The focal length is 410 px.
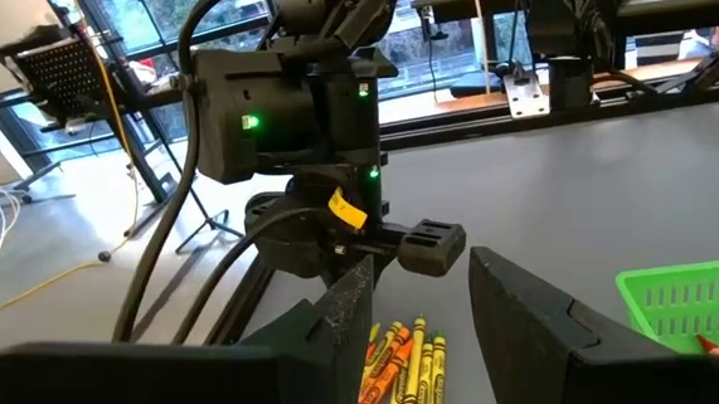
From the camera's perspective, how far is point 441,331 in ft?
1.06

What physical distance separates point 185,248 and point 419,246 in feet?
7.36

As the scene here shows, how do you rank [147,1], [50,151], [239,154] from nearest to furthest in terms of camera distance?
[239,154]
[147,1]
[50,151]

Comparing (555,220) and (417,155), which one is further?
(417,155)

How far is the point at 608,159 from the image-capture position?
0.45 meters

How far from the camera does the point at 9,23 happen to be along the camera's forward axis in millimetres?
3207

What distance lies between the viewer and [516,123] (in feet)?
1.85

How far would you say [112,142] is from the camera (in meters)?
3.51

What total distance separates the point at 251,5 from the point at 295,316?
141.45 inches

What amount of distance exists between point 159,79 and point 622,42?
7.338 ft

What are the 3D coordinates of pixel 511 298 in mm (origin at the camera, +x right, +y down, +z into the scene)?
(28, 18, 74)

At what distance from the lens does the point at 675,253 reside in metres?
0.32

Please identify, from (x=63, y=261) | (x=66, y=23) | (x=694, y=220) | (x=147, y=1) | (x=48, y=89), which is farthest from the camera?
(x=147, y=1)

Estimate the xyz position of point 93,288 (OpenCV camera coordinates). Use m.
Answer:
(-1.386, 0.453, 2.165)

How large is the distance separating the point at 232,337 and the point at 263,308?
42 mm

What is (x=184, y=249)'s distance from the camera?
226.0 centimetres

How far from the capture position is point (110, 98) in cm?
197.9

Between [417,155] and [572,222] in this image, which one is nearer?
[572,222]

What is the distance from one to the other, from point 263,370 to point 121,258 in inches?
106.38

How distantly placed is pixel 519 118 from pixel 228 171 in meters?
0.46

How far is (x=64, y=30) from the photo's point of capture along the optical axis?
1860mm

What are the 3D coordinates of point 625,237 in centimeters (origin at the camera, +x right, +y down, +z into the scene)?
(23.7, 3.1, 35.2)

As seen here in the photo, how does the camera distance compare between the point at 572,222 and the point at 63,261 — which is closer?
the point at 572,222
